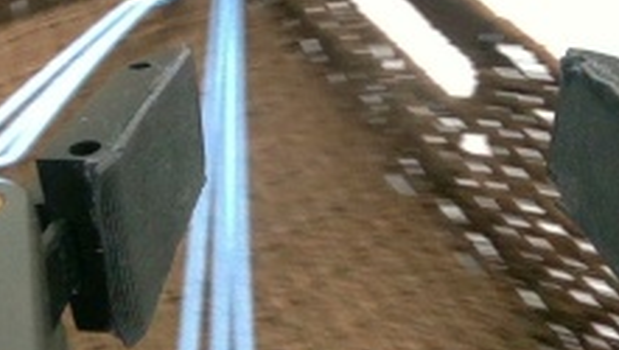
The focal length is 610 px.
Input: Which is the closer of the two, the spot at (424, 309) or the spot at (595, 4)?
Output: the spot at (424, 309)
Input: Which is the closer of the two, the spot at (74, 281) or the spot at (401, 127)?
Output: the spot at (74, 281)
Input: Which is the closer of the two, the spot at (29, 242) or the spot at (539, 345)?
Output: the spot at (29, 242)
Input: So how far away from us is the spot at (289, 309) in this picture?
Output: approx. 26.5 centimetres
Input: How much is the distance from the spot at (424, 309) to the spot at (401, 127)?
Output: approx. 8.8 centimetres
